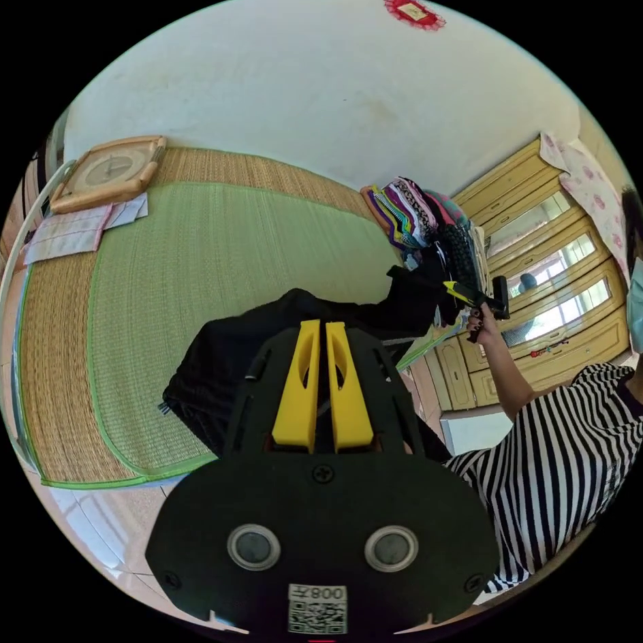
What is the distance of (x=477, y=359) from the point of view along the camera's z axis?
167.3cm

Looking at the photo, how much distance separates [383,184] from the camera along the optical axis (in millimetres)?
1186

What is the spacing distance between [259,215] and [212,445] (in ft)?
2.28

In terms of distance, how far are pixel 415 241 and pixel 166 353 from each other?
4.497 feet

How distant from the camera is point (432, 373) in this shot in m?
2.12

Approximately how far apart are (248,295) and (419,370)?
7.123 feet

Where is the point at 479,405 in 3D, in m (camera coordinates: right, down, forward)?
(1.920, 1.005, 1.708)

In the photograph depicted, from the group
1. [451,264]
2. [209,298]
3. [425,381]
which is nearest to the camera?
[209,298]

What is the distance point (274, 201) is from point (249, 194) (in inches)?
4.09

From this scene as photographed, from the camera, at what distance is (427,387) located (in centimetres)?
206.6

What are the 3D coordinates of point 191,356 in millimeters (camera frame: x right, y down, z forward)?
(-256, 66, 321)

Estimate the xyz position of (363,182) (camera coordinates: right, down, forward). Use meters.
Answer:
(0.293, -0.989, 1.145)

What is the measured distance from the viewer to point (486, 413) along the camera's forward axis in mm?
1552

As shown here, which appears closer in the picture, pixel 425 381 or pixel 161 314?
pixel 161 314

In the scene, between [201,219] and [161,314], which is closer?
[161,314]

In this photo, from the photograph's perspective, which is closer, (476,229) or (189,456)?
(189,456)

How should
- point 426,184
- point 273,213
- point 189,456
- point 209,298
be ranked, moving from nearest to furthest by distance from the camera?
point 189,456 < point 209,298 < point 273,213 < point 426,184

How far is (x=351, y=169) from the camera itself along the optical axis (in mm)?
1015

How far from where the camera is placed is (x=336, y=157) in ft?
2.93

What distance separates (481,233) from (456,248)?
17.8cm

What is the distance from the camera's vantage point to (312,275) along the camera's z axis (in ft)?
2.13

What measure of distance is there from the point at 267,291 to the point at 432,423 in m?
2.45

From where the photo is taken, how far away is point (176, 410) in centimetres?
28.1
